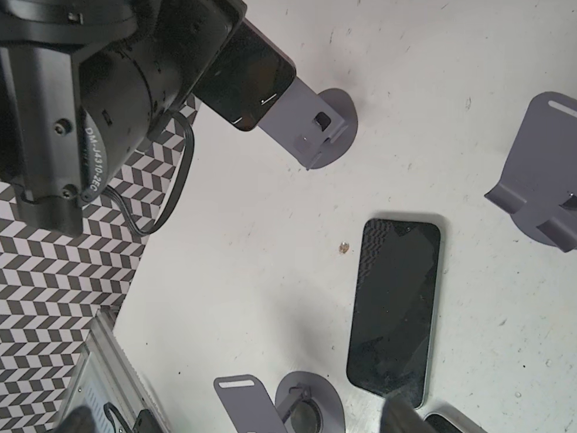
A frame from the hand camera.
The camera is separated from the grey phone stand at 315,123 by 400 millimetres.
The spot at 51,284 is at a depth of 601 millimetres.
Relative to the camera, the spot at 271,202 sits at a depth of 478 millimetres.
